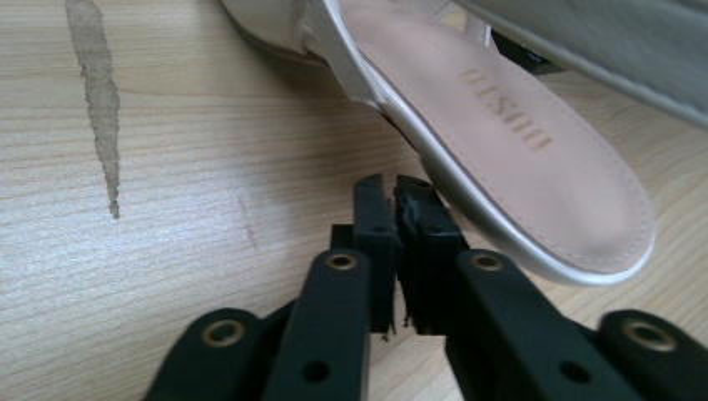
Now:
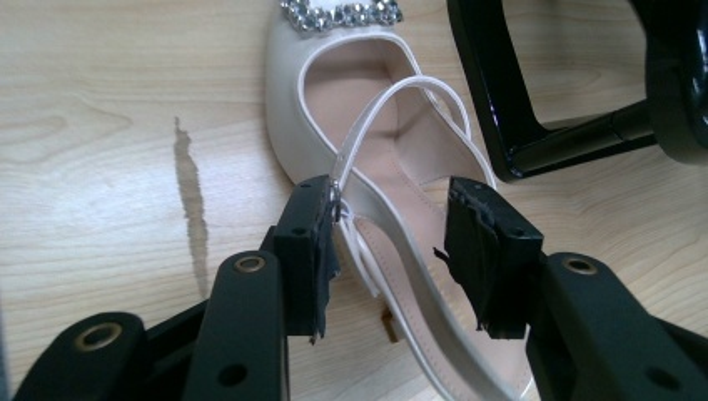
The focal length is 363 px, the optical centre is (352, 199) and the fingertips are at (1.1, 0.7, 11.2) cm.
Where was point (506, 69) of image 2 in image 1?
out of view
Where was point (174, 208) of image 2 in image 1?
[64, 61]
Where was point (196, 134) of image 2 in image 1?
out of view
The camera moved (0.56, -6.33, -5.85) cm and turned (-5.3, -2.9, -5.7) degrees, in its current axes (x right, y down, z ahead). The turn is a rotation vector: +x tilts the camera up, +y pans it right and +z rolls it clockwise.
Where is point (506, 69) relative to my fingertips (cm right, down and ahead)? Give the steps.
Match in image 1: out of view, so can't triangulate
Depth by eye ≈ 24.5 cm
Right of the camera ≈ 10.5 cm
Down from the camera ≈ -8.9 cm
Offset = (right, down, depth) - fingertips = (10.5, -8.9, 24.5) - (1.1, 0.7, 11.2) = (9.4, -9.6, 13.3) cm
If I closed now, would that point be between the fingertips? no
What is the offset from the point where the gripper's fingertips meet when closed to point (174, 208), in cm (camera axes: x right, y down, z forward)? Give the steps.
Match in image 1: (64, 61)
Lens distortion: small
Without the rotation = (64, 61) rotated by (5.3, 2.9, 5.7) degrees = (98, -1)
Disparity in y = -1 - 208 = -209 px
Pixels from centre = -1 - 199 = -200 px
Depth = (focal length × move down - pixels from centre × move ahead) / disparity = (363 × (-6.33) - (-200) × (-5.85)) / (-209) = (-2297.79 - 1170) / (-209) = -3467.79 / (-209) = 16.6 cm
Right of the camera = (x - centre x) × depth / focal length = (174 - 352) × 16.6 / 363 = -8.1 cm
Down from the camera = (y - centre y) × depth / focal length = (208 - 199) × 16.6 / 363 = 0.4 cm
Offset = (right, down, depth) - fingertips = (-8.1, 0.4, 16.6) - (1.1, 0.7, 11.2) = (-9.2, -0.3, 5.4) cm
If I closed now, would that point be between the fingertips? no
